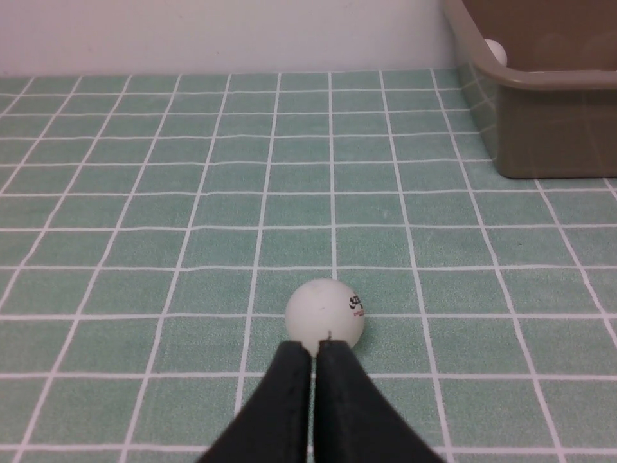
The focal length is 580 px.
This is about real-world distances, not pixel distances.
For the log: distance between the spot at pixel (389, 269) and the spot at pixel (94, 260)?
The segment joining the spot at pixel (389, 269) and the spot at pixel (94, 260) has a length of 173 mm.
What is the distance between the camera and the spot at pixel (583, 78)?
The range from the camera to the spot at pixel (583, 78) is 327 mm.
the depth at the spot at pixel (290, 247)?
The spot at pixel (290, 247) is at a depth of 348 mm.
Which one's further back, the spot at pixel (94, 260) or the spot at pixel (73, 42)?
Between the spot at pixel (94, 260) and the spot at pixel (73, 42), the object deeper in the scene is the spot at pixel (73, 42).
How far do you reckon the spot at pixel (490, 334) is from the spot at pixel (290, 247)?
The spot at pixel (490, 334) and the spot at pixel (290, 247) sit about 124 mm from each other.
